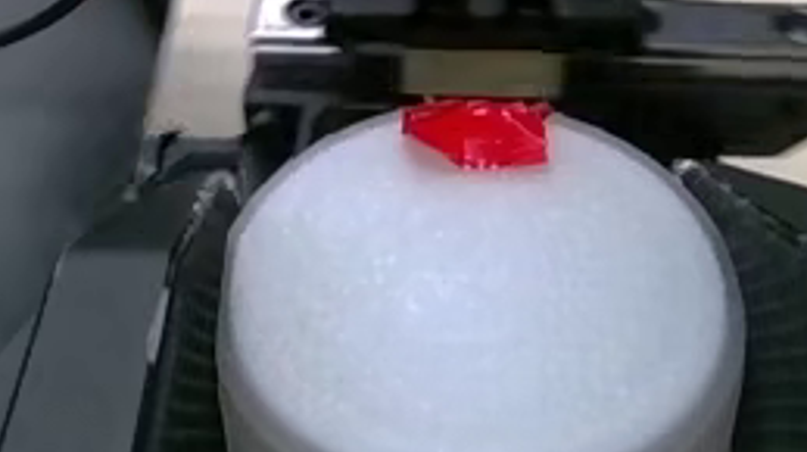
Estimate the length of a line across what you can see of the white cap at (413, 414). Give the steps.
Real size: about 3.3 cm
Endpoints: (225, 414), (730, 414)
Size in pixels = 730 - 225 = 505 px
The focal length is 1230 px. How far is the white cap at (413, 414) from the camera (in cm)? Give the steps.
Depth = focal length * real size / size in pixels = 1230 * 3.3 / 505 = 8.0 cm
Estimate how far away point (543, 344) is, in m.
0.079
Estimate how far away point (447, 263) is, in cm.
8.4
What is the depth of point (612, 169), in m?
0.090
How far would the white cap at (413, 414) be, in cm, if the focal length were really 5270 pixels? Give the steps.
Depth = focal length * real size / size in pixels = 5270 * 3.3 / 505 = 34.4 cm
